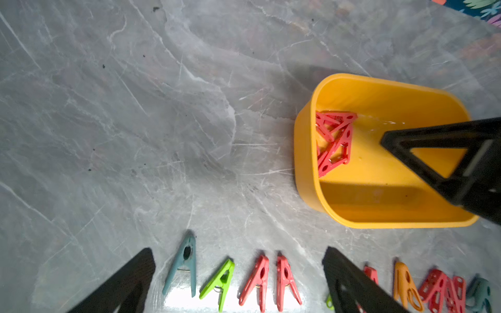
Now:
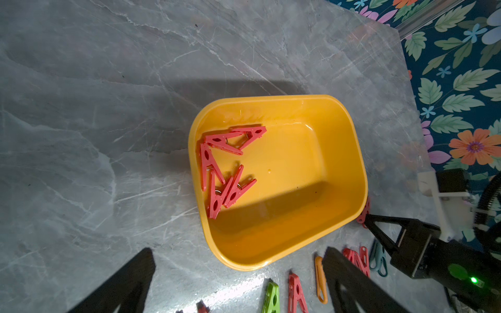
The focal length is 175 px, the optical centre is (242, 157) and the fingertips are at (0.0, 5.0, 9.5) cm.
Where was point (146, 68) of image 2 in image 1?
[269, 49]
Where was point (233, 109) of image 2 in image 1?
[343, 88]
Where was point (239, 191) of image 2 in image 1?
[331, 165]
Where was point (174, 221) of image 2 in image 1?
[270, 174]
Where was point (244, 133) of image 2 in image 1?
[338, 118]
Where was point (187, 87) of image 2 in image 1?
[298, 68]
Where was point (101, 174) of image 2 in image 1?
[227, 121]
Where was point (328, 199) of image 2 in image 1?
[420, 206]
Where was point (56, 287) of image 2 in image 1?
[188, 191]
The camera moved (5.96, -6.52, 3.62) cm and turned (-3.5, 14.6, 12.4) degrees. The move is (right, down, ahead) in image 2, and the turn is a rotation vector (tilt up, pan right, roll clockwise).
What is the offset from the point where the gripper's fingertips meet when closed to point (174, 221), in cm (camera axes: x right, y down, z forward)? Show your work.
In image 1: (270, 174)
Lens distortion: small
Corrected for the turn = (270, 174) rotated by (3.5, -14.6, -12.4) degrees = (227, 162)
Parallax in y = 162 − 221 = -59 px
Pixels from centre = 162 − 157 = 5 px
Depth = (focal length × move down − pixels from centre × move ahead) / parallax = (175 × (-6.52) − 5 × 3.62) / (-59) = (-1141 − 18.1) / (-59) = -1159.1 / (-59) = 19.6 cm
Right of the camera ≈ -7.7 cm
Down from the camera ≈ 6.7 cm
Offset = (right, down, depth) − fingertips = (-7.7, 6.7, 19.6) − (0.0, 5.0, 9.5) = (-7.7, 1.7, 10.1) cm
Would closing now pinch that exact spot? no
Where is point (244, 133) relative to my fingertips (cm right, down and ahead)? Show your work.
In image 1: (338, 118)
Lens distortion: small
Corrected for the turn = (338, 118) rotated by (3.5, -14.6, -12.4) degrees = (277, 97)
Parallax in y = 97 − 133 = -36 px
Pixels from centre = 97 − 157 = -60 px
Depth = (focal length × move down − pixels from centre × move ahead) / parallax = (175 × (-6.52) − (-60) × 3.62) / (-36) = (-1141 − (-217.2)) / (-36) = -923.8 / (-36) = 25.7 cm
Right of the camera ≈ 0.2 cm
Down from the camera ≈ -3.2 cm
Offset = (right, down, depth) − fingertips = (0.2, -3.2, 25.7) − (0.0, 5.0, 9.5) = (0.2, -8.2, 16.2) cm
Would closing now pinch that exact spot? no
